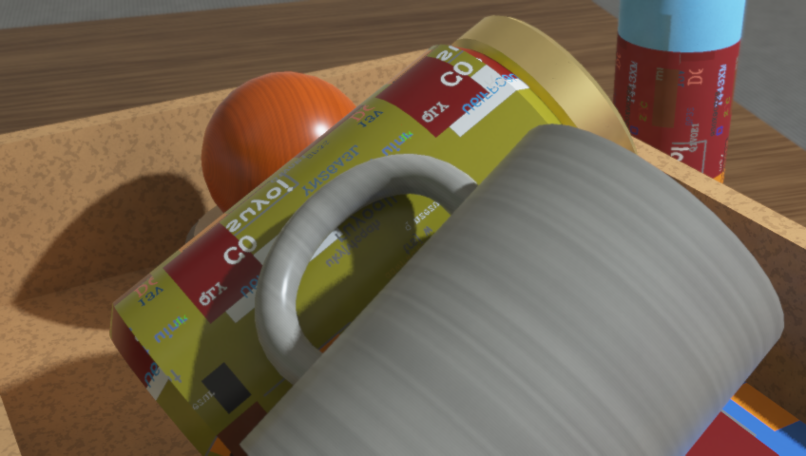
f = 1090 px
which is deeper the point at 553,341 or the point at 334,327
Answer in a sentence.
The point at 334,327 is further away.
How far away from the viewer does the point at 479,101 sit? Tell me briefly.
28.4 cm from the camera.
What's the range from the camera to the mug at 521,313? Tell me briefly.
About 20.5 cm from the camera.
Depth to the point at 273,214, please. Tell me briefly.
Somewhere near 28.0 cm.
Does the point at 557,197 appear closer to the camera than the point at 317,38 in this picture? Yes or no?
yes
